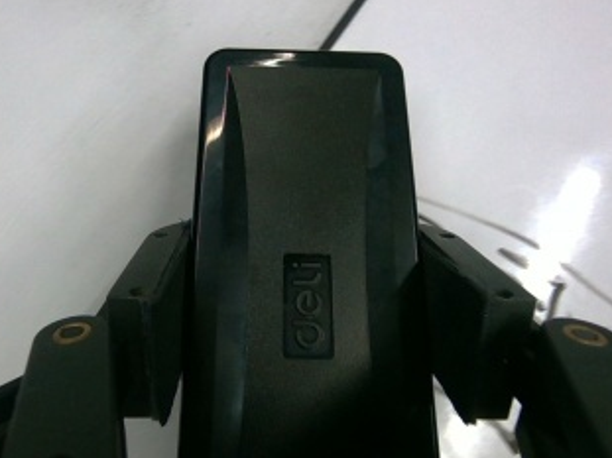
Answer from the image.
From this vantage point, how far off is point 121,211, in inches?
~4.9 inches

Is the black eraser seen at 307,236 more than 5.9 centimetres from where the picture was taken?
yes

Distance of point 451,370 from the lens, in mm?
~76 millimetres

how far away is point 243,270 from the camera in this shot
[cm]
~7.9 centimetres

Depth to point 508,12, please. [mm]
~149 millimetres

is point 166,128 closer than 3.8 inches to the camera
no

